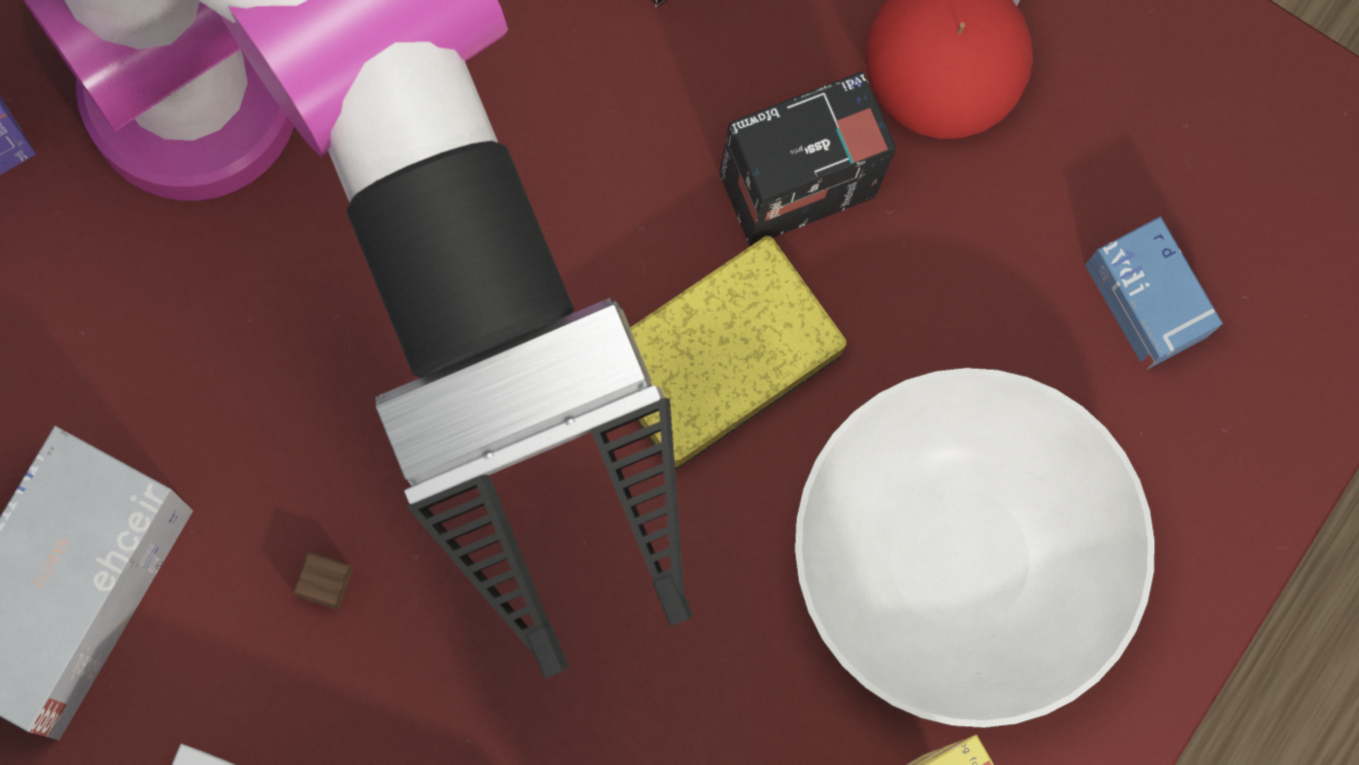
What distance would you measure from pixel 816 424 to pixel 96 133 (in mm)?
381

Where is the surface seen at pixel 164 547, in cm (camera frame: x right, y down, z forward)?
(-24.8, 7.9, 129.1)

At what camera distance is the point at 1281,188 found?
4.470ft

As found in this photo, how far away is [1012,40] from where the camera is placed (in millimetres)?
1301

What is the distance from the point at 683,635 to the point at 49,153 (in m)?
0.398

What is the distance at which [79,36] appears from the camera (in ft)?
3.794

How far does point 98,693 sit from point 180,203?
0.246 metres

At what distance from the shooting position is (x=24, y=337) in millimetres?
1325

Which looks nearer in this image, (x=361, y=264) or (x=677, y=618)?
(x=677, y=618)

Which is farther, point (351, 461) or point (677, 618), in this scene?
point (351, 461)

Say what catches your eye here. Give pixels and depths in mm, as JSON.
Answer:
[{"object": "cube", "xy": [322, 581], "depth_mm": 1287}, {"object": "sponge", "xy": [734, 347], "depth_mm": 1305}]

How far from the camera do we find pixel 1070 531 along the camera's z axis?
4.311 ft

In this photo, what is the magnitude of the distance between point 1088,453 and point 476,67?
36.3 cm

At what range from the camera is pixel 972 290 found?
4.419ft

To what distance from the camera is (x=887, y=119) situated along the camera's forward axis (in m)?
1.362

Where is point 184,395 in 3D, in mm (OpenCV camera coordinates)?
(-244, 6, 1323)

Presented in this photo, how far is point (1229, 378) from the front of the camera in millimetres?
1343
